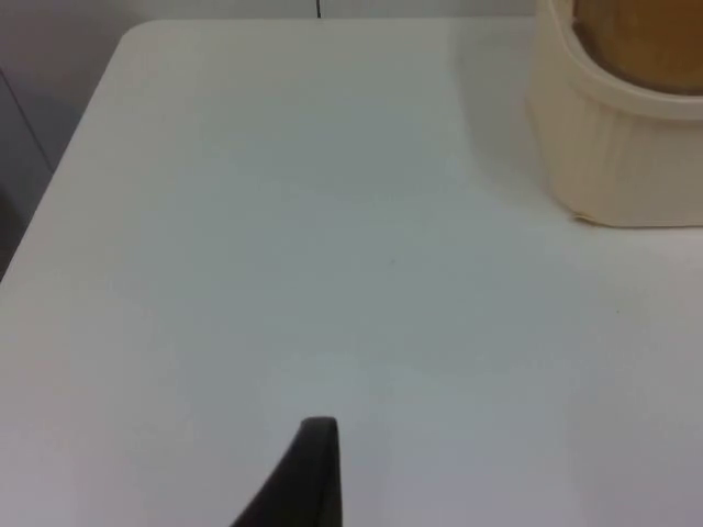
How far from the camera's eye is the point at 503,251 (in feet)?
1.64

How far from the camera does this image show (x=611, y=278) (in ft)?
1.58

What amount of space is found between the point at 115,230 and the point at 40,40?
1.300ft

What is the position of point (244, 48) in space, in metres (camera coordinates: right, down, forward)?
(-0.116, -0.237, 0.708)

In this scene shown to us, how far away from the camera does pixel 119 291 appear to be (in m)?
0.49

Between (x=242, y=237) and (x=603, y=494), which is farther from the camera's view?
(x=242, y=237)

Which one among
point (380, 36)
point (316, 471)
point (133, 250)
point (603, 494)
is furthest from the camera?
point (380, 36)

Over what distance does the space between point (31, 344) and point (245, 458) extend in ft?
0.57

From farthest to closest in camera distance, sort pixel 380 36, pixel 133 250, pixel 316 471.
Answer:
pixel 380 36 → pixel 133 250 → pixel 316 471

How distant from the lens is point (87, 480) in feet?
1.28

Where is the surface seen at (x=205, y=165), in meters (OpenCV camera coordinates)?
(-0.129, -0.095, 0.582)

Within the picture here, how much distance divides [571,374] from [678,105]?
0.587 feet

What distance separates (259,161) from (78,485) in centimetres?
30.2

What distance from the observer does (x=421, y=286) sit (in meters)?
0.48

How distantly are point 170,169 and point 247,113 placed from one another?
0.321ft

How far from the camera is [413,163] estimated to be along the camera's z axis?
1.882ft

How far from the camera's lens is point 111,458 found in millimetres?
399

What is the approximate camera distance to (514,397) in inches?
16.48

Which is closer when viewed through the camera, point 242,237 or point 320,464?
point 320,464

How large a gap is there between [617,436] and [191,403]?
258 millimetres

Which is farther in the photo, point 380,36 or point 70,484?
point 380,36

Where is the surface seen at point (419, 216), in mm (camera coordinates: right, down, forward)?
(50, -47, 530)

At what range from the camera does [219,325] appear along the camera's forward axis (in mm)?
463
